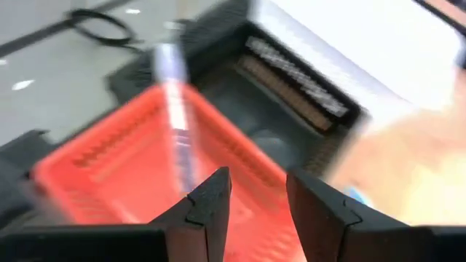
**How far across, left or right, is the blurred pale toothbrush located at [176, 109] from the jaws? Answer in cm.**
5.3 cm to the left

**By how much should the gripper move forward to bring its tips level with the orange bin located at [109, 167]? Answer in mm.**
around 69 mm

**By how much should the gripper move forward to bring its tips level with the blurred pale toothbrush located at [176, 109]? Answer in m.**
around 0.071 m

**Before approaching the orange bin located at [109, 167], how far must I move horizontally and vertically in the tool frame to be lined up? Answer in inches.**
4.3 in to the left, then 1.3 in down

